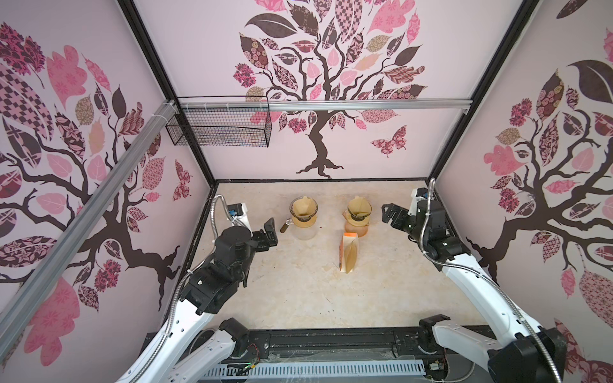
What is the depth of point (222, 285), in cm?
45.7
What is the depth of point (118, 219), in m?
0.668
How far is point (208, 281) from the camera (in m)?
0.460
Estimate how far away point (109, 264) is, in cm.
63.8
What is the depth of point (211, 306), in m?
0.444
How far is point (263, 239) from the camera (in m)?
0.598
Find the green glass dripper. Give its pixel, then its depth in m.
(361, 216), 0.952 m
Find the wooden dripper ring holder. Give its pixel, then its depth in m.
(305, 224), 0.916 m
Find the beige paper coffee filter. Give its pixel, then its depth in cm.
(305, 205), 92.9 cm
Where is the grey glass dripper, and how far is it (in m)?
(304, 217), 0.876 m
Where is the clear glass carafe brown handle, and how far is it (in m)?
(302, 233), 1.025 m
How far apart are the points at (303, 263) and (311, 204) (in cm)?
24.3
